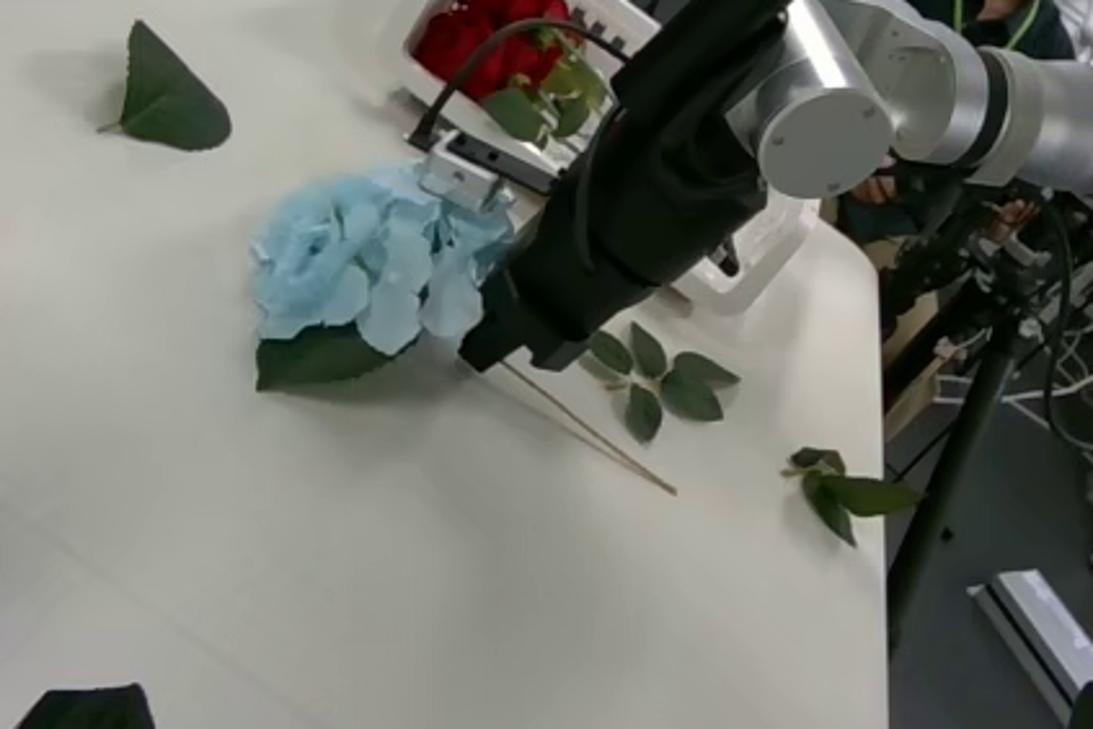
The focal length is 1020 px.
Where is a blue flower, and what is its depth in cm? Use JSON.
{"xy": [388, 257], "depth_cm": 52.8}
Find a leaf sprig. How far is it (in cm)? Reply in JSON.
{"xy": [647, 378], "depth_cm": 70.8}
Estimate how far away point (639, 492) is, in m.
0.610
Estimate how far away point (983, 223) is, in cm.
117.8
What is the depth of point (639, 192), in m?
0.503
